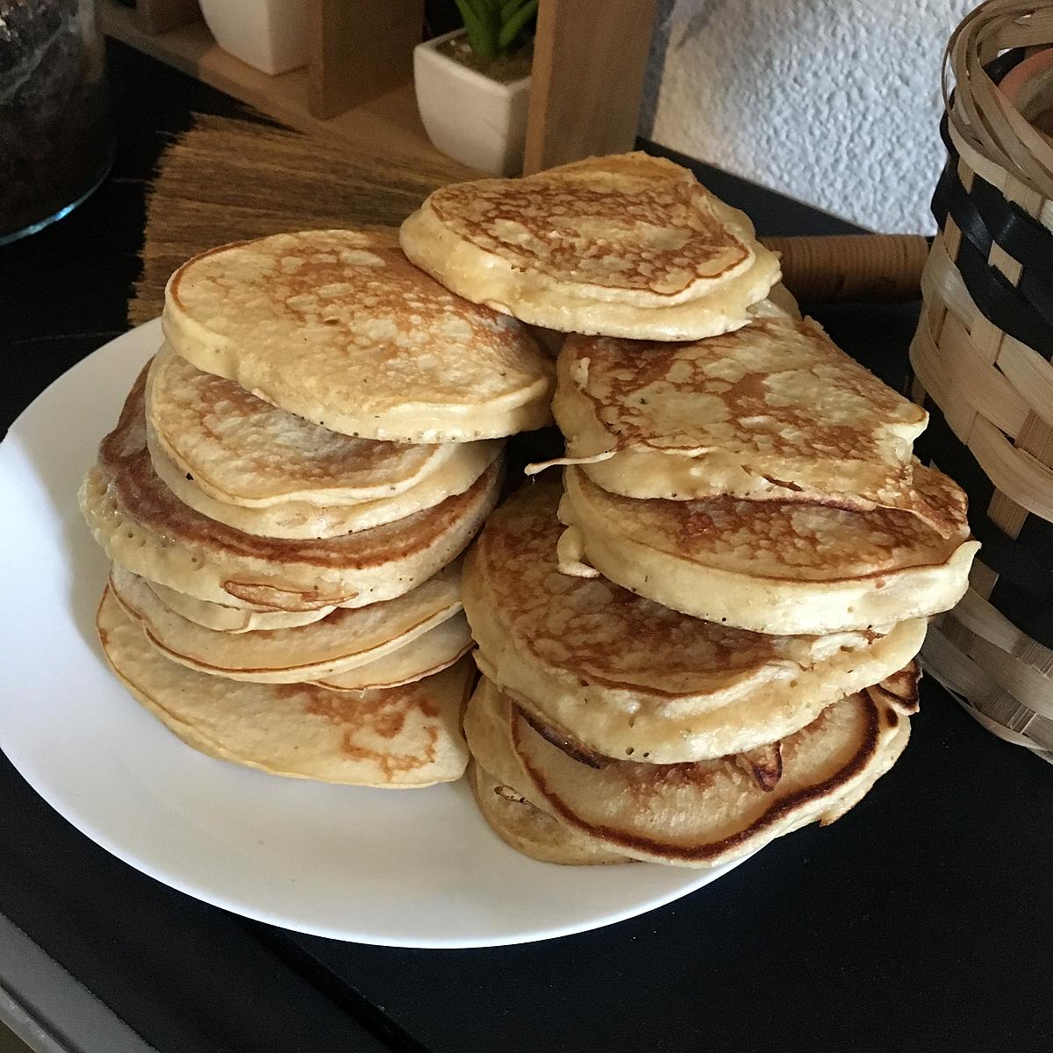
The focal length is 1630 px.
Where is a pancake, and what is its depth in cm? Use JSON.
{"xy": [646, 655], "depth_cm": 40.2}
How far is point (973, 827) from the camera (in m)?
0.460
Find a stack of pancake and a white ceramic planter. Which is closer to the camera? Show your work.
Stack of pancake: at (685, 533), depth: about 38.3 cm
White ceramic planter: at (470, 111), depth: about 69.6 cm
Depths: 38.3 < 69.6
Answer: stack of pancake
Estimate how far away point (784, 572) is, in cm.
37.6
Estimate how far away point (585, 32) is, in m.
0.650
